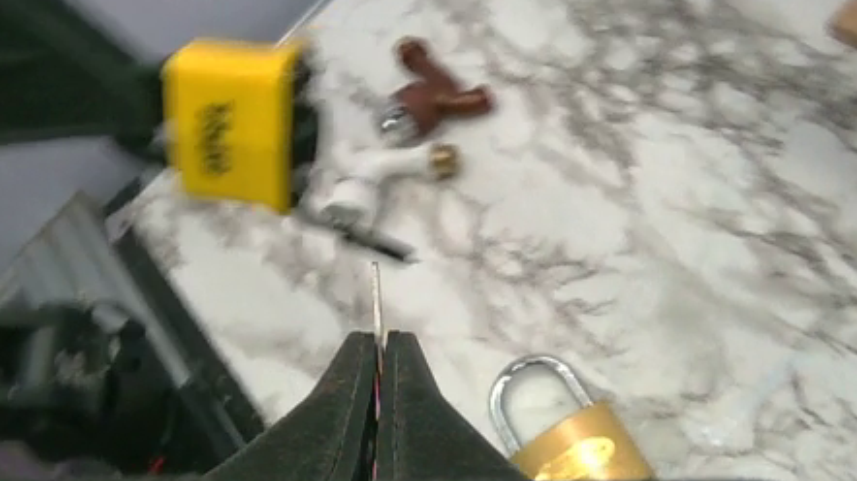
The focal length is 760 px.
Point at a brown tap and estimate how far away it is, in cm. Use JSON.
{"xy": [431, 99], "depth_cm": 56.6}
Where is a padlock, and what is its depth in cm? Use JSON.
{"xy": [586, 448], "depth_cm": 41.1}
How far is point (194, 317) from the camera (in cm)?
60.8
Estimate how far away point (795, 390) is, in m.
0.40
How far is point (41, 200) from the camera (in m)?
0.73
